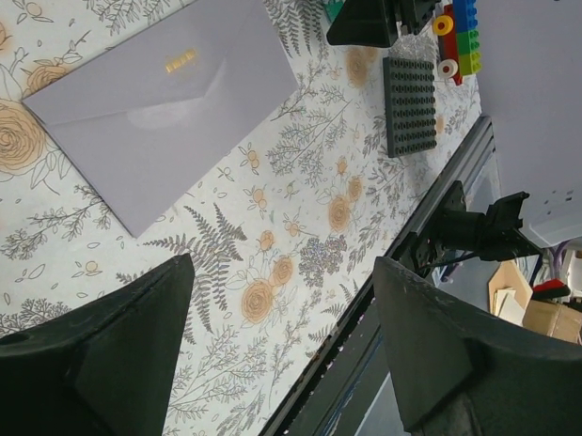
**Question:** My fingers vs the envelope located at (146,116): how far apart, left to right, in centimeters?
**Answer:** left by 9.9 cm

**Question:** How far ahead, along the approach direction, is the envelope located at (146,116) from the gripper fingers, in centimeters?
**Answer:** 15.6 cm

